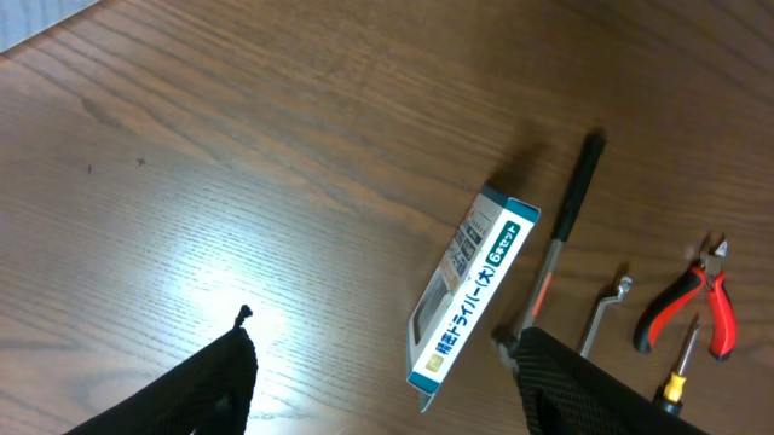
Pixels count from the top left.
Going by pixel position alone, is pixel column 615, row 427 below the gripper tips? Yes.
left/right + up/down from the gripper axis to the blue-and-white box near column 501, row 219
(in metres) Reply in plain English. It's 0.067 m to the right and 0.025 m down in the gripper's frame.
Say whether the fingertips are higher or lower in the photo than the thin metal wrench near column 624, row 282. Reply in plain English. The fingertips are lower in the photo.
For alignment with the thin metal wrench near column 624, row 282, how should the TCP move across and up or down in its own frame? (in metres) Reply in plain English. To center the thin metal wrench near column 624, row 282 on the tool axis, the gripper moves 0.190 m to the right and 0.105 m down.
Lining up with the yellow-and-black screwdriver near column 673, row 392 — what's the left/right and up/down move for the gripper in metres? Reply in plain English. 0.247 m to the right and 0.204 m down.
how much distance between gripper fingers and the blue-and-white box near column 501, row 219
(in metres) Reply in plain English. Roughly 0.151 m.
